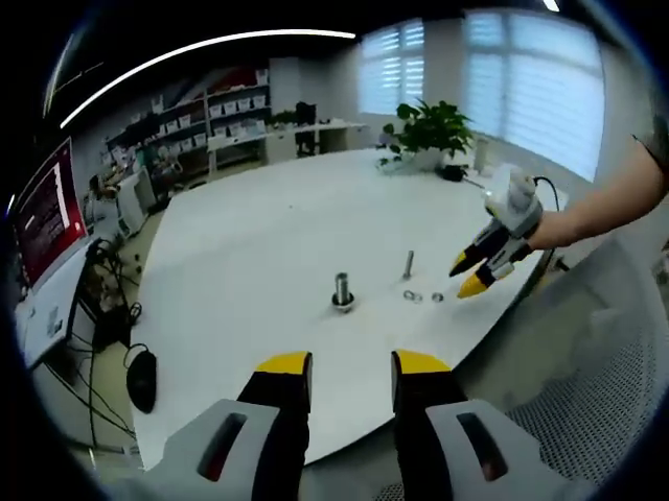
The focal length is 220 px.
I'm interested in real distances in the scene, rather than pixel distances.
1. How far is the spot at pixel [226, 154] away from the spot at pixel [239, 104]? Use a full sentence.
The spot at pixel [226, 154] and the spot at pixel [239, 104] are 47.9 in apart.
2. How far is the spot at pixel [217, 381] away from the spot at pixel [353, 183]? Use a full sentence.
The spot at pixel [217, 381] and the spot at pixel [353, 183] are 29.7 in apart.
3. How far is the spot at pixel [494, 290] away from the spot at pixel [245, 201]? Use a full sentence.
The spot at pixel [494, 290] and the spot at pixel [245, 201] are 30.7 in apart.
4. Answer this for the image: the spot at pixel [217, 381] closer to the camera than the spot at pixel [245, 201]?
yes
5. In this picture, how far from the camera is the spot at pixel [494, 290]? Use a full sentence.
The picture puts the spot at pixel [494, 290] at a depth of 14.5 in.
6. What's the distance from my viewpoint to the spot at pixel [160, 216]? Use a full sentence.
The range from the camera to the spot at pixel [160, 216] is 95.0 in.
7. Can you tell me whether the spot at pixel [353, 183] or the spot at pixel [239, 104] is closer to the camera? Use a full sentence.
In the depth comparison of the spot at pixel [353, 183] and the spot at pixel [239, 104], the closer one is the spot at pixel [353, 183].
